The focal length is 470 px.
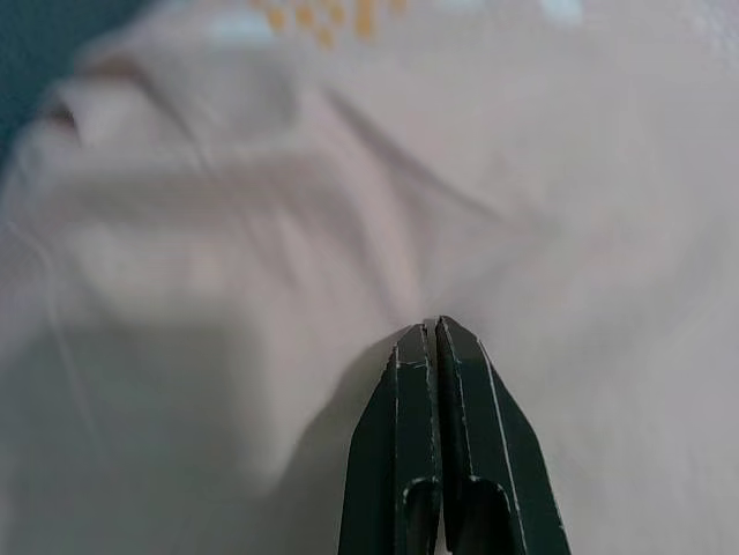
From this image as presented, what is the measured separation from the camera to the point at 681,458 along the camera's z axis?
10.1cm

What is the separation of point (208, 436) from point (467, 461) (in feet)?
0.181

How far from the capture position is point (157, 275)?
0.098 metres

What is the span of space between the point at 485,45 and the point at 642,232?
65mm

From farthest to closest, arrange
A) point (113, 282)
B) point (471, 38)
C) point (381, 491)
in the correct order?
point (471, 38)
point (113, 282)
point (381, 491)

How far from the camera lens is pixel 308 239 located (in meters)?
0.105

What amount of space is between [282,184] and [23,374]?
0.064 meters

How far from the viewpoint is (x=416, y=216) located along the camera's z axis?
112 mm

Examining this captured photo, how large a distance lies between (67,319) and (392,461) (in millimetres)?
72

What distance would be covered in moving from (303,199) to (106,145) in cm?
4.4

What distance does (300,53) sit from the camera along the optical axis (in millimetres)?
113

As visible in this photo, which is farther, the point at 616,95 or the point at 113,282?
the point at 616,95

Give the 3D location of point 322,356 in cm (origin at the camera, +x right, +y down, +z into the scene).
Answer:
(-1.2, 1.8, 10.3)

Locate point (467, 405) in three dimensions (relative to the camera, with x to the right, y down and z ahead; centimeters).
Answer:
(1.5, 2.1, 7.6)

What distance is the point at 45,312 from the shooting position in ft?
0.305

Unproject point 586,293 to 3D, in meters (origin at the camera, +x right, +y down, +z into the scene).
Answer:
(0.050, 0.004, 0.111)

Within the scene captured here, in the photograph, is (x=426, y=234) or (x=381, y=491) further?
(x=426, y=234)

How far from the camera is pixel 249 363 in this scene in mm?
98

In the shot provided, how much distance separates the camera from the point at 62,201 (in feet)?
0.314

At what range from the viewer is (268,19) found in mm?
119

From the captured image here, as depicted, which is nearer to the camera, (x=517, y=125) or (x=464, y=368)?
(x=464, y=368)

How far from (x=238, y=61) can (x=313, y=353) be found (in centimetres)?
7.1

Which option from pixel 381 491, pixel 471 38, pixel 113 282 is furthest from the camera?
pixel 471 38
